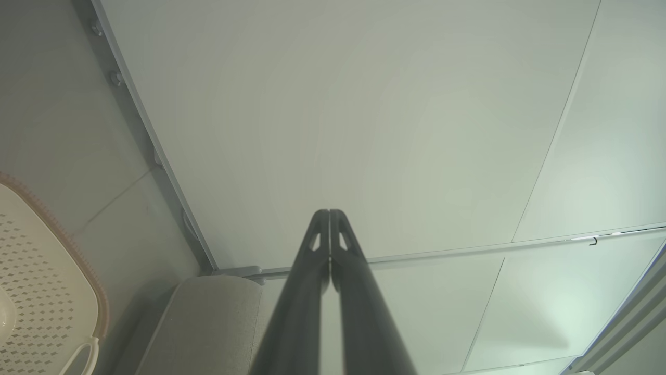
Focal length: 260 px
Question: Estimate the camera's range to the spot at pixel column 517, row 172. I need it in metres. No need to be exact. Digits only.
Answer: 0.80

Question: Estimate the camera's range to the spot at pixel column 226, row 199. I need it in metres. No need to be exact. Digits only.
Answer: 0.81

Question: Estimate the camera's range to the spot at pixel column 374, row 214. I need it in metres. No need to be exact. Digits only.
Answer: 0.87

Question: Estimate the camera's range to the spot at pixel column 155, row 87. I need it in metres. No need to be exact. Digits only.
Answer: 0.63

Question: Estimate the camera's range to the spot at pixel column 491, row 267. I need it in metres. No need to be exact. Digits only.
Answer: 1.04

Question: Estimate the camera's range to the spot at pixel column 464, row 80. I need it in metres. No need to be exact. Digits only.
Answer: 0.65

